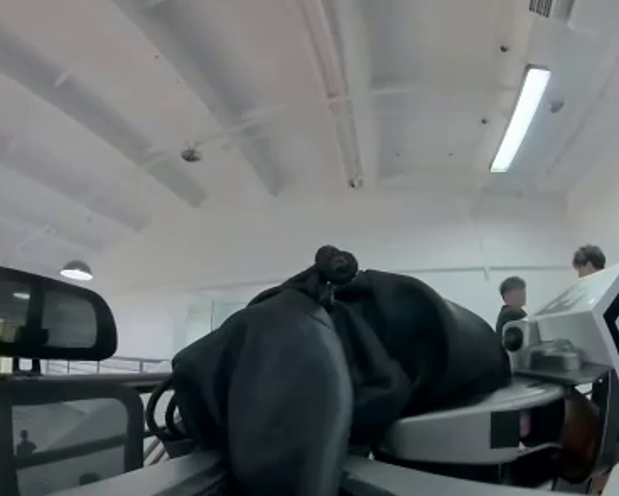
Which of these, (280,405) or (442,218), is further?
(442,218)

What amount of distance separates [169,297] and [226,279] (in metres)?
1.238

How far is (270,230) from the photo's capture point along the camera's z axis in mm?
3878

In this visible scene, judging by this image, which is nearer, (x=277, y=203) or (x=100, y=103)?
(x=100, y=103)

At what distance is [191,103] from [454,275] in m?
3.711

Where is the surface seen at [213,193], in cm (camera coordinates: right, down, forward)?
(-152.9, -94.2, 405.1)

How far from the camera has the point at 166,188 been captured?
3.715 m

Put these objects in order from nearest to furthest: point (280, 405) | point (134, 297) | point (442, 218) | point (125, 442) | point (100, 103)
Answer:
point (280, 405), point (125, 442), point (100, 103), point (442, 218), point (134, 297)

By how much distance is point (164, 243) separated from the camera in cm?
429.0

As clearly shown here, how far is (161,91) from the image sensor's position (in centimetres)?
243.7

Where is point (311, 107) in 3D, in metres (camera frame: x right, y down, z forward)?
(0.048, -1.541, 2.766)

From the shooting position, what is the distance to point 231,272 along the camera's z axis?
381.8 centimetres

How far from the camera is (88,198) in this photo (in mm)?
3447

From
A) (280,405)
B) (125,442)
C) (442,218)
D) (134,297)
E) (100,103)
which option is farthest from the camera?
(134,297)

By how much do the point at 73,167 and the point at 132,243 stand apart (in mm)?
1982

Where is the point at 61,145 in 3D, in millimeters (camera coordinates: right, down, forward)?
(-3226, -1643, 2561)

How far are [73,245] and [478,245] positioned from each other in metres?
6.882

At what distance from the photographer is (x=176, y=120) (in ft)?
9.210

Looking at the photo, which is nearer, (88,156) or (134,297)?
(88,156)

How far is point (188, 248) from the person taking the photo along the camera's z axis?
13.577 feet

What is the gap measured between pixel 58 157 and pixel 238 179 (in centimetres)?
269.7

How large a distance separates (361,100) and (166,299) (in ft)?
13.512

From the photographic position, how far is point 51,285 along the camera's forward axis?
39.3 cm
